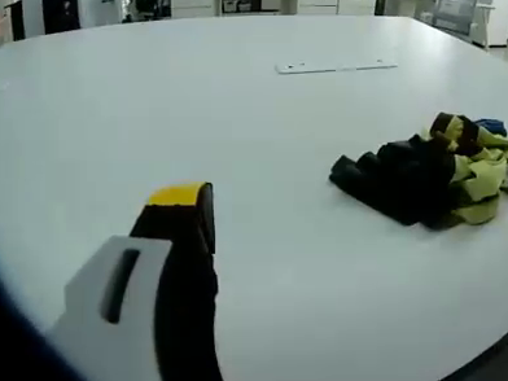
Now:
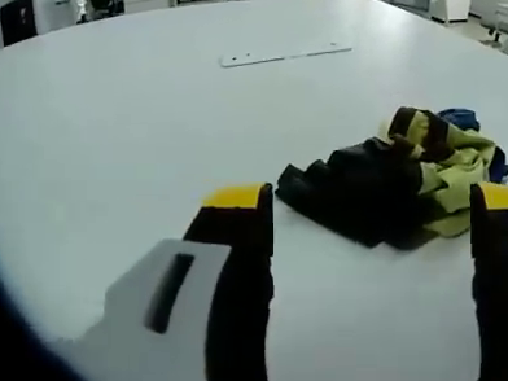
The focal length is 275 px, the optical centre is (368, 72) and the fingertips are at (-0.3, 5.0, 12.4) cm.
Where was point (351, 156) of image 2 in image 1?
[399, 148]
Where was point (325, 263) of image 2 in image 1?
[368, 237]
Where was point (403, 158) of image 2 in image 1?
[441, 151]
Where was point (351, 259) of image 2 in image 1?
[390, 236]
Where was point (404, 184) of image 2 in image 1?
[441, 173]
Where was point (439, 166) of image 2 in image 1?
[470, 160]
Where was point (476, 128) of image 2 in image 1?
[503, 134]
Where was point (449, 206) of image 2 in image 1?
[474, 195]
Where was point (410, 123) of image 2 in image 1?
[447, 125]
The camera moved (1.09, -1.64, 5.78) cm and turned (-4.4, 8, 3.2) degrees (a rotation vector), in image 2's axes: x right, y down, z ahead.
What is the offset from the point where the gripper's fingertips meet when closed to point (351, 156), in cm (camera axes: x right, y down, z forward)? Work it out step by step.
In image 1: (399, 148)
Lens distortion: small
Without the rotation = (399, 148) rotated by (4.4, -8, -3.2) degrees = (364, 125)
Parallax in y = 125 - 156 = -31 px
Pixels from centre = 125 - 72 = 53 px
Depth = (focal length · move down - pixels from centre · move ahead) / parallax = (275 · (-1.64) - 53 · 5.78) / (-31) = (-451 - 306.34) / (-31) = -757.34 / (-31) = 24.4 cm
Right of the camera ≈ -1.6 cm
Down from the camera ≈ 7.7 cm
Offset = (right, down, depth) - fingertips = (-1.6, 7.7, 24.4) - (-0.3, 5.0, 12.4) = (-1.3, 2.7, 12.0) cm
Between the fingers? no
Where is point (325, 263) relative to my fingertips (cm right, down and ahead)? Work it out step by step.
In image 1: (368, 237)
Lens distortion: too large to triangulate
Depth ≈ 19.1 cm
Right of the camera ≈ -3.7 cm
Down from the camera ≈ 16.4 cm
Offset = (right, down, depth) - fingertips = (-3.7, 16.4, 19.1) - (-0.3, 5.0, 12.4) = (-3.4, 11.4, 6.7) cm
Between the fingers? no
